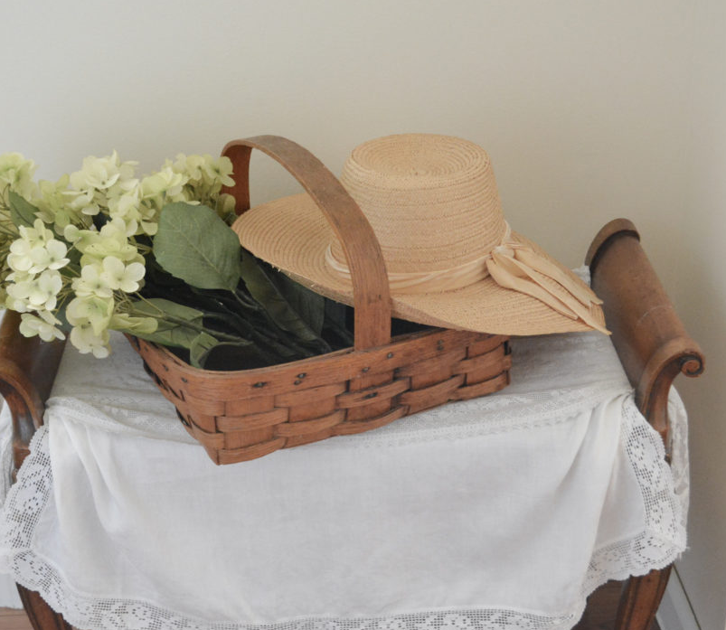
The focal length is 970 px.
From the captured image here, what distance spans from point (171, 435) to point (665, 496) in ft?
2.04

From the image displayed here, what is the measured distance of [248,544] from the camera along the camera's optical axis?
1.24 m

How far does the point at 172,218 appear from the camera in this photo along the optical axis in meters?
1.18

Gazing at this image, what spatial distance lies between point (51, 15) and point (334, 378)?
75 centimetres

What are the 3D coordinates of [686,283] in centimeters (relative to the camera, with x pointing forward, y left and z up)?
(165, -54, 5)

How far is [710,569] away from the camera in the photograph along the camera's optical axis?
162cm

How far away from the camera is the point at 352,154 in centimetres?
127

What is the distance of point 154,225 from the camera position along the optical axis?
3.90 ft

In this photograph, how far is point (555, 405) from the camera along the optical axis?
1245 millimetres

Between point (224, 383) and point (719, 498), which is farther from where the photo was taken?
point (719, 498)

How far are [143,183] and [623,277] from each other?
0.71 m

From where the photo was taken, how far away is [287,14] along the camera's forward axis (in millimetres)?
1474

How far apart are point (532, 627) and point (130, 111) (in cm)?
97

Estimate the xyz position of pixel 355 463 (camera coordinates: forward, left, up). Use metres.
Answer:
(1.21, 0.01, -0.18)

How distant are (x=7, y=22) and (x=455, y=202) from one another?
75cm

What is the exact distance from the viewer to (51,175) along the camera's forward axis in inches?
61.2

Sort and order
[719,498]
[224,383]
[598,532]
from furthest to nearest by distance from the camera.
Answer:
[719,498]
[598,532]
[224,383]

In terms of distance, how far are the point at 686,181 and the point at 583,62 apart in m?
0.27

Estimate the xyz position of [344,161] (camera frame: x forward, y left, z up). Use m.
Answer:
(1.59, 0.03, 0.25)

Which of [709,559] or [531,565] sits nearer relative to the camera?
[531,565]

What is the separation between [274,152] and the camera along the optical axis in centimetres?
119

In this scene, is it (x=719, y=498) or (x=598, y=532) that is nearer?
(x=598, y=532)

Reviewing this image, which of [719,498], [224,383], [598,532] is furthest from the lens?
[719,498]
